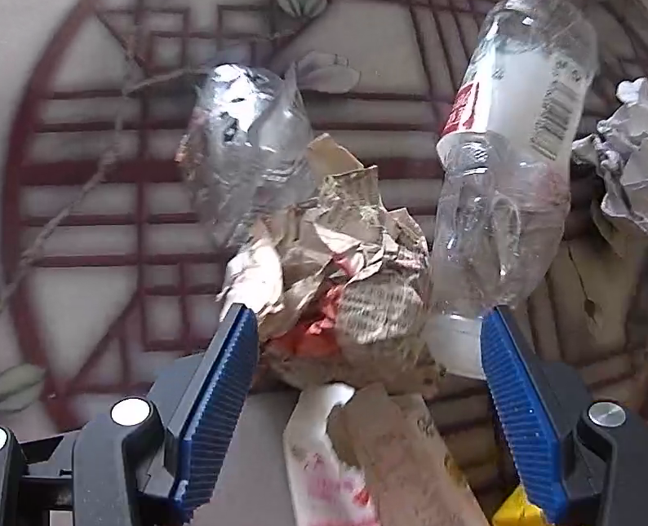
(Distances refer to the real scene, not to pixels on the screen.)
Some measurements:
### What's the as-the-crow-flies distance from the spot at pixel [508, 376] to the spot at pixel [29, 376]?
Roughly 16.3cm.

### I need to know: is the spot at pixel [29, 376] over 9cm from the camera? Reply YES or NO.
YES.

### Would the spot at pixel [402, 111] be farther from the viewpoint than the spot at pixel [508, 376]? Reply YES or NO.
YES.

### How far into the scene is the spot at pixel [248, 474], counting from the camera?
Roughly 17.3cm.

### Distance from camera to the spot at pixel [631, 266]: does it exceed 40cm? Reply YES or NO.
NO.

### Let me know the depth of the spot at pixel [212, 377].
Roughly 9.3cm.

